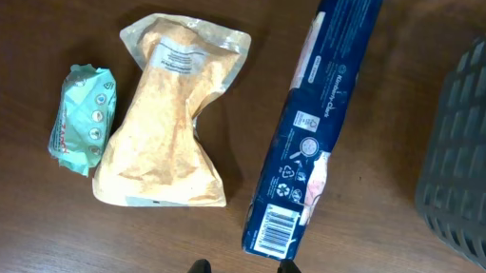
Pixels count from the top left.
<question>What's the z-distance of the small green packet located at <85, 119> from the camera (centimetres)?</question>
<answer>32.0 cm.</answer>
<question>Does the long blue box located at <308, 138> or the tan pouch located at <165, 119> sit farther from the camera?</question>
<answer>The tan pouch.</answer>
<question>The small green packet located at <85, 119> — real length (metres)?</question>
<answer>0.111 m.</answer>
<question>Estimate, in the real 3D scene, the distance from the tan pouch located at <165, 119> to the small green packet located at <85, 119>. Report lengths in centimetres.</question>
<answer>8.3 cm.</answer>
